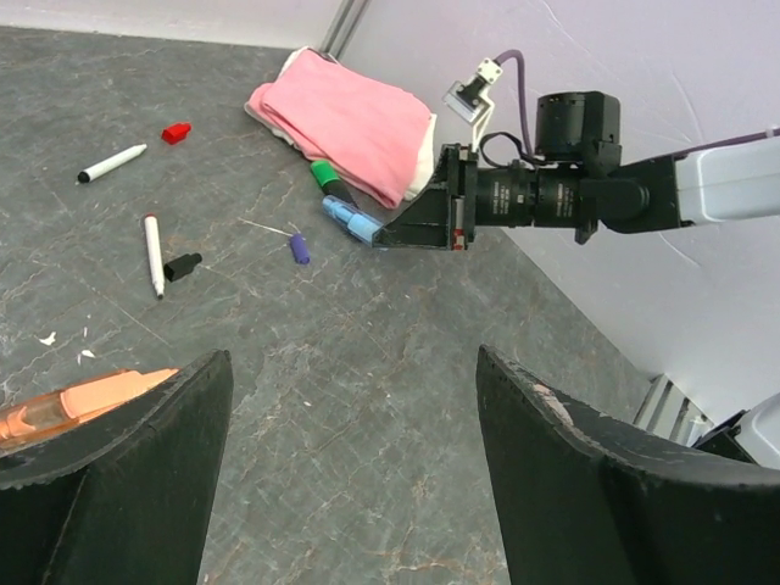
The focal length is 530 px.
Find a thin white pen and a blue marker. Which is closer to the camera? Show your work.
Thin white pen: at (149, 218), depth ~ 43.6 cm
Blue marker: at (357, 222), depth ~ 55.0 cm
Comparison: 43.6 < 55.0
Answer: thin white pen
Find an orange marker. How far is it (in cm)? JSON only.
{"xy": [27, 423], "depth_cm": 29.2}
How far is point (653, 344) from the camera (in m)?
0.72
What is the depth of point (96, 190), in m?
0.44
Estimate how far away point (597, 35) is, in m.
0.66
